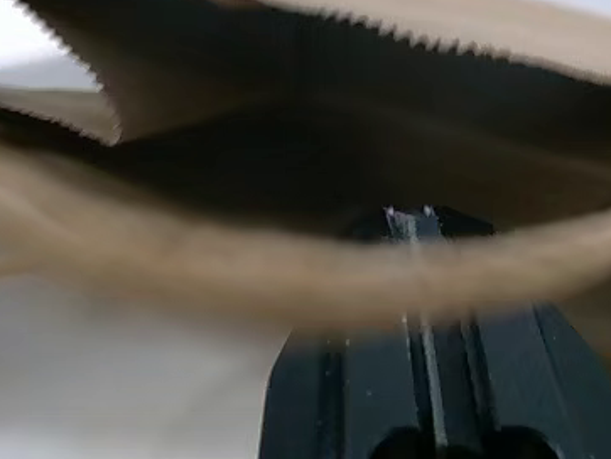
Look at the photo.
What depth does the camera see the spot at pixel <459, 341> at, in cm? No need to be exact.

7 cm

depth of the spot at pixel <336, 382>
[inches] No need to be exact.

3 in

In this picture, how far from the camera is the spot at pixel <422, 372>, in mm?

67 mm

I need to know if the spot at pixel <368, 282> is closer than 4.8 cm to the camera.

no

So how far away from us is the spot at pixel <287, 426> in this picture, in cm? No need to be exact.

6 cm

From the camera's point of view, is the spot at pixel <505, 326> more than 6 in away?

no

